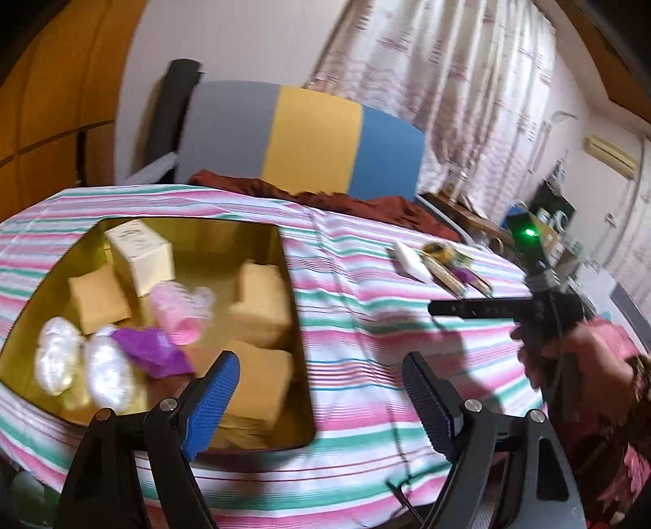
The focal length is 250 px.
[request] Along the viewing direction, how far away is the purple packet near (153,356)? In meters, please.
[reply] That's 0.141m.
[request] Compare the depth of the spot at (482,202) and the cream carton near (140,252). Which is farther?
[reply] It's the spot at (482,202).
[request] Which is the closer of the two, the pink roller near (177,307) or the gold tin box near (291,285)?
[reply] The pink roller is nearer the lens.
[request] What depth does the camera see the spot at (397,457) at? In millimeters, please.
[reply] That's 168mm.
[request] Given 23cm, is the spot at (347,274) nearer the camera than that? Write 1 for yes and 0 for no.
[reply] 0
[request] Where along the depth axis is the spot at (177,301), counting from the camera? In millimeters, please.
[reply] Maybe 203mm.
